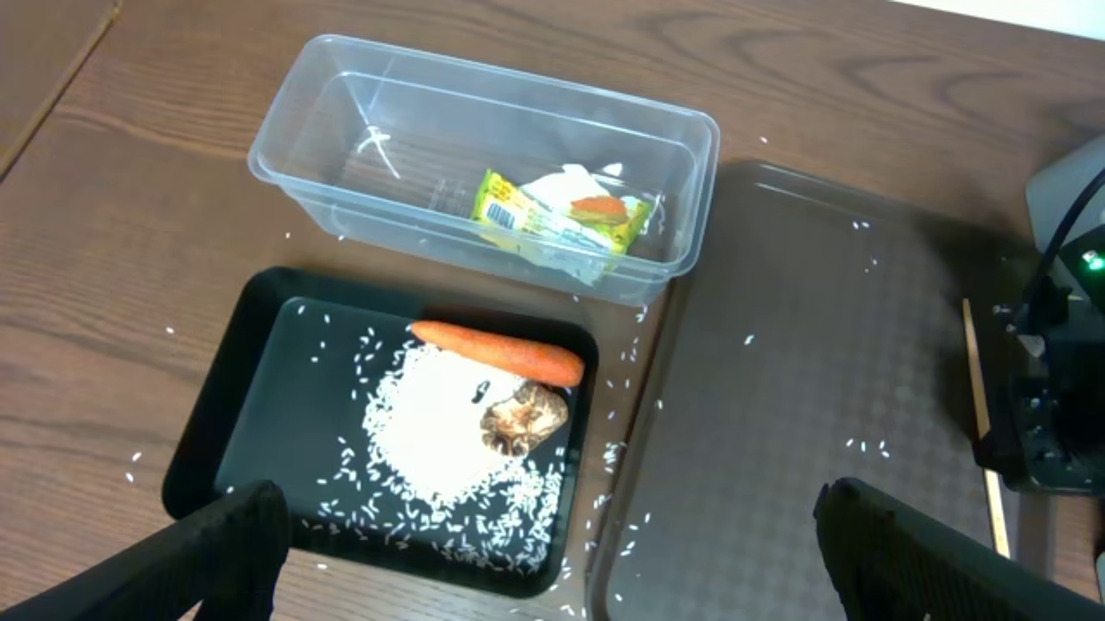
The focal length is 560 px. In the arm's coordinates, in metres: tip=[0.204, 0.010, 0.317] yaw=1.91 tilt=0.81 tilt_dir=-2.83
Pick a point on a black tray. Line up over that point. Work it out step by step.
Black tray: at (285, 423)
Going straight down, the gripper lands at: (540, 515)
Offset right in the picture ~ -0.192 m
Offset up in the picture ~ 0.062 m
Picture right, in the arm's axes = (cos(yaw), sin(yaw)) = (cos(1.91), sin(1.91)) = (-0.333, 0.943)
Picture up, in the arm's axes = (-sin(yaw), cos(yaw)) = (-0.943, -0.333)
Move = offset right * picture right + offset up * picture up = -0.192 * (-0.333, 0.943) + 0.062 * (-0.943, -0.333) = (0.005, -0.202) m
Target = tip + move = (0.204, 0.010) + (0.005, -0.202) = (0.209, -0.192) m
Distance to move = sqrt(0.005**2 + (-0.202)**2) = 0.202 m
Lined up before the move (within 0.02 m)? 0.202 >= 0.02, so no
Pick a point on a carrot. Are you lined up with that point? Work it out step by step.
Carrot: at (530, 359)
Going straight down, the gripper lands at: (540, 515)
Offset right in the picture ~ -0.010 m
Offset up in the picture ~ 0.107 m
Picture right, in the arm's axes = (cos(yaw), sin(yaw)) = (cos(1.91), sin(1.91)) = (-0.333, 0.943)
Picture up, in the arm's axes = (-sin(yaw), cos(yaw)) = (-0.943, -0.333)
Move = offset right * picture right + offset up * picture up = -0.010 * (-0.333, 0.943) + 0.107 * (-0.943, -0.333) = (-0.098, -0.045) m
Target = tip + move = (0.204, 0.010) + (-0.098, -0.045) = (0.106, -0.035) m
Distance to move = sqrt((-0.098)**2 + (-0.045)**2) = 0.108 m
Lined up (within 0.02 m)? 0.108 >= 0.02, so no
